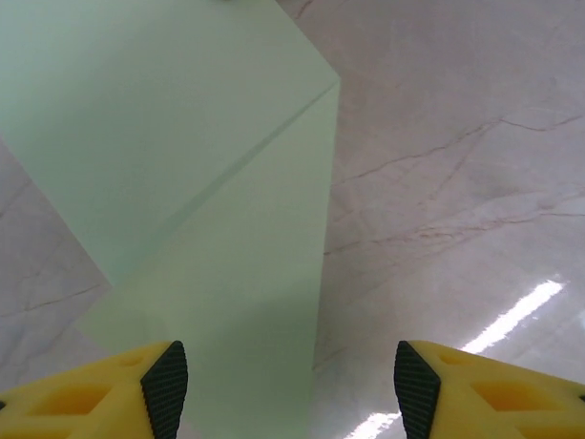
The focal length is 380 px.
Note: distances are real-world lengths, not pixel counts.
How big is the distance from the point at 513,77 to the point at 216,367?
0.15 meters

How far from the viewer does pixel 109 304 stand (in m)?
0.14

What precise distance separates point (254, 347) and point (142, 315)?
44mm

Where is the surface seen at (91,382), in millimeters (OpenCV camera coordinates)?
(-38, 30, 69)

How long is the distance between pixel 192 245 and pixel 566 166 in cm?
13.8

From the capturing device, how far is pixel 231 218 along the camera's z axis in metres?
0.14

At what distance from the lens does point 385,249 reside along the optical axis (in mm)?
136

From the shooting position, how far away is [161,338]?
0.456 ft

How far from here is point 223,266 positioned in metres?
0.14

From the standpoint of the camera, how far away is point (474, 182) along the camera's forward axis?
0.444 feet

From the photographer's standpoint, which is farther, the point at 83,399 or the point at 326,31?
the point at 326,31

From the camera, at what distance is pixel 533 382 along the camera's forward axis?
68 mm

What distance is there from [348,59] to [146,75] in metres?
0.08

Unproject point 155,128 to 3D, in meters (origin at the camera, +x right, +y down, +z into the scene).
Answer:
(-0.052, -0.034, 0.140)

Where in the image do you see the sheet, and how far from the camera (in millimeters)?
[177, 160], 140 millimeters

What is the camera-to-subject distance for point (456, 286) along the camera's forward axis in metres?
0.13
